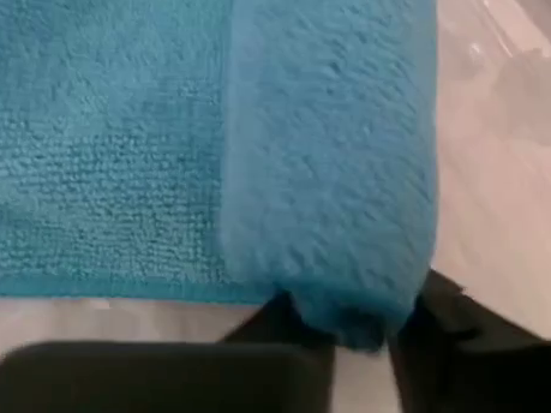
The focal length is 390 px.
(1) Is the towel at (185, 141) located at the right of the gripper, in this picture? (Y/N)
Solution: N
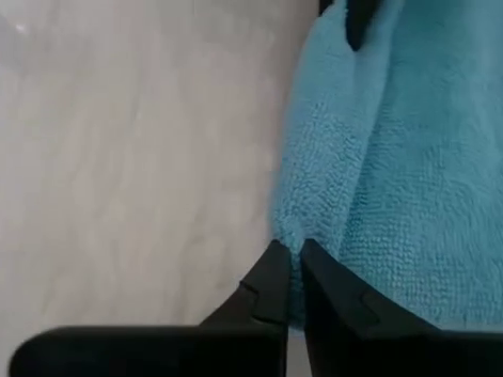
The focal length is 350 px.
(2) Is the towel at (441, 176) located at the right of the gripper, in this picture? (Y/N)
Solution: Y
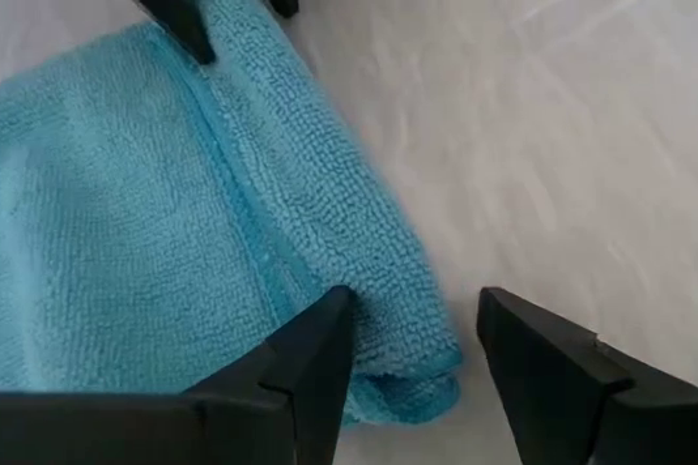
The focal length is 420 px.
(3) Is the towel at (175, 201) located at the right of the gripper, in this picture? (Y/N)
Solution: N
